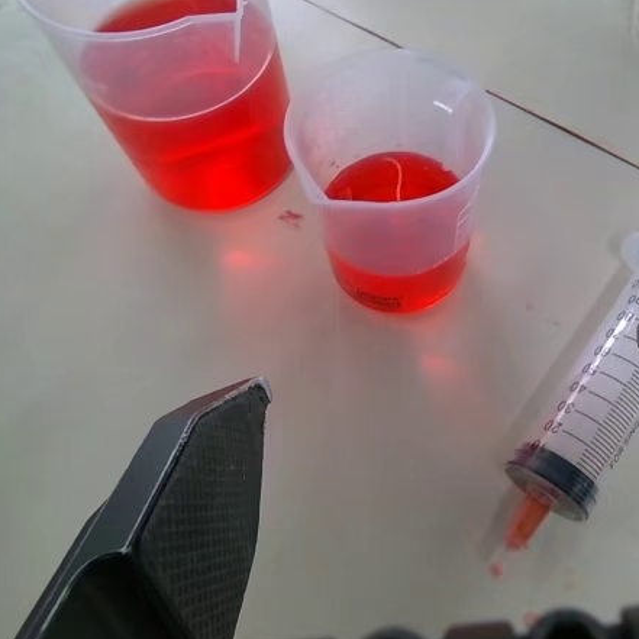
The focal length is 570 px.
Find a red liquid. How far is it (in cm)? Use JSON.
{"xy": [196, 118], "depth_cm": 24.0}
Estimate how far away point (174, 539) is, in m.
0.07
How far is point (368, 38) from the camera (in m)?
0.35
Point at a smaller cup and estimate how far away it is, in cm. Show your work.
Position in the image: (431, 100)
Endpoints: (350, 296), (407, 51)
Size in pixels = √((407 - 350)² + (296 - 51)²) = 252 px
Actual size ≈ 10.5 cm
Depth = focal length · actual size / size in pixels = 570 · 10.5 / 252 = 23.8 cm
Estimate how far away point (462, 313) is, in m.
0.27
